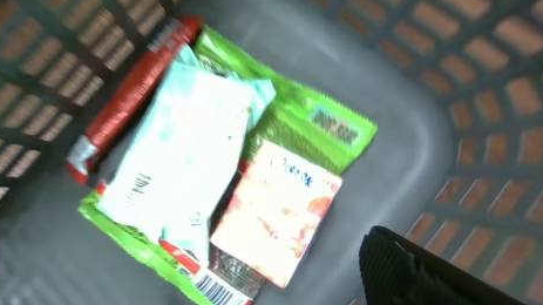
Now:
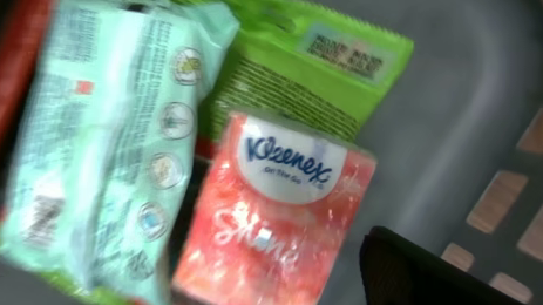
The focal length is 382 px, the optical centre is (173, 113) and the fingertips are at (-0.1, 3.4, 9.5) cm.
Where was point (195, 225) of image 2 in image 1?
[231, 203]
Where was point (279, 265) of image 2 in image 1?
[279, 234]
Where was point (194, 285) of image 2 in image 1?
[223, 242]
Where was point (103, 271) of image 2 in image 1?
[170, 224]
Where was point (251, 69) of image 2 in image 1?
[277, 123]
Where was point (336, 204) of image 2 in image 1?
[316, 201]
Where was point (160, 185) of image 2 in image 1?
[216, 176]
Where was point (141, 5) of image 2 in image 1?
[222, 73]
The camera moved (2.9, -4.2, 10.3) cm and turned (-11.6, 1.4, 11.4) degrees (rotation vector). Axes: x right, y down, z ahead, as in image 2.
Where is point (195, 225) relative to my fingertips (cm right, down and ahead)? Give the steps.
Match in image 1: (231, 203)
Lens distortion: small
Corrected for the turn = (231, 203) rotated by (11.6, -1.4, -11.4) degrees = (229, 113)
Shift in y = 113 - 225 = -112 px
Pixels from centre = 113 - 113 = 0 px
Depth = (focal length * move down - pixels from centre * move ahead) / shift = (382 * (-4.2) - 0 * 10.3) / (-112) = (-1604.4 - 0) / (-112) = -1604.4 / (-112) = 14.3 cm
Right of the camera = (x - centre x) * depth / focal length = (195 - 173) * 14.3 / 382 = 0.8 cm
Down from the camera = (y - centre y) * depth / focal length = (225 - 113) * 14.3 / 382 = 4.2 cm
Offset = (right, down, depth) - fingertips = (0.8, 4.2, 14.3) - (-0.1, 3.4, 9.5) = (0.9, 0.8, 4.8) cm
Between the fingers? no
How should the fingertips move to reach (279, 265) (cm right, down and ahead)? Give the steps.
Match in image 1: (279, 234)
Lens distortion: small
Corrected for the turn = (279, 234) rotated by (11.6, -1.4, -11.4) degrees = (279, 132)
Shift in y = 132 - 265 = -133 px
Pixels from centre = 132 - 113 = 19 px
Depth = (focal length * move down - pixels from centre * move ahead) / shift = (382 * (-4.2) - 19 * 10.3) / (-133) = (-1604.4 - 195.7) / (-133) = -1800.1 / (-133) = 13.5 cm
Right of the camera = (x - centre x) * depth / focal length = (279 - 173) * 13.5 / 382 = 3.7 cm
Down from the camera = (y - centre y) * depth / focal length = (265 - 113) * 13.5 / 382 = 5.4 cm
Offset = (right, down, depth) - fingertips = (3.7, 5.4, 13.5) - (-0.1, 3.4, 9.5) = (3.8, 2.0, 4.0) cm
Between the fingers? no
